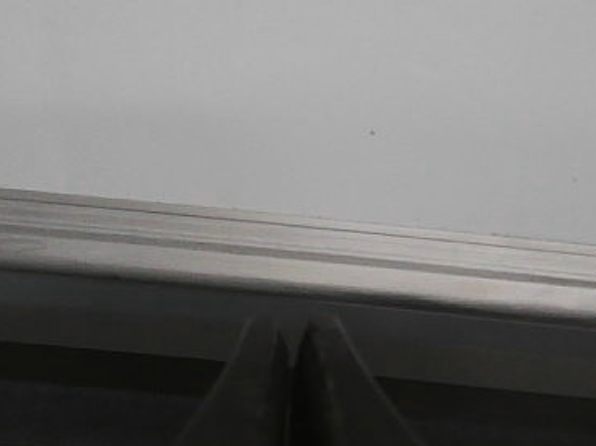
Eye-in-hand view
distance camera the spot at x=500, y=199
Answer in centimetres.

Roughly 20.9 cm.

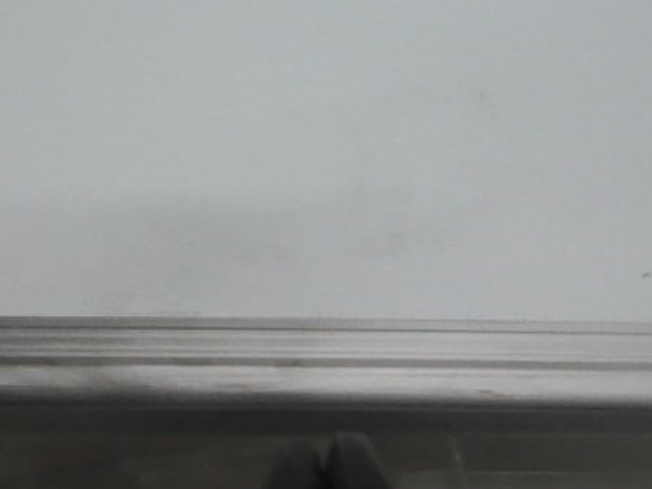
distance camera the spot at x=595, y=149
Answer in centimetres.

Roughly 20.5 cm.

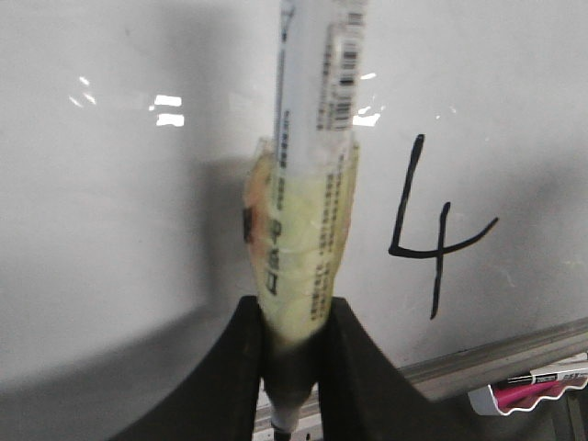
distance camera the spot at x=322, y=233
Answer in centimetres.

Roughly 9.0 cm.

